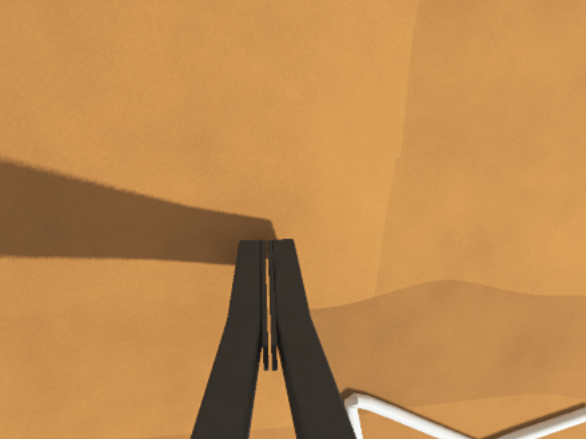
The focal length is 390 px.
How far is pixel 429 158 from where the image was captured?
0.129 meters

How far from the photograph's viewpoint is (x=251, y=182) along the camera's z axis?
0.375 feet

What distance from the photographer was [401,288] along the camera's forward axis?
14.4cm

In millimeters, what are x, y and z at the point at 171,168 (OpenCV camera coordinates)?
(-34, -14, 106)

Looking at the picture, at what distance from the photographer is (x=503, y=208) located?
145 mm

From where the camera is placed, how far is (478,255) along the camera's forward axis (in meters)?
0.149

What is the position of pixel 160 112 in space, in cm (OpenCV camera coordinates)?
(-3.5, -2.9, 10.0)

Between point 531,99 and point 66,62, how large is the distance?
0.454ft

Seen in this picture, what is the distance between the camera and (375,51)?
0.367 feet

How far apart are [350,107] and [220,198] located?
0.151 ft

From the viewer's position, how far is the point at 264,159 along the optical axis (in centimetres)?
11.3

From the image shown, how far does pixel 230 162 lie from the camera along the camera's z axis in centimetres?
11.0

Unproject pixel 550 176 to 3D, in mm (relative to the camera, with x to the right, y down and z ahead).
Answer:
(88, -15, 146)

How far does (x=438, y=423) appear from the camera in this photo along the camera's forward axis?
0.573ft
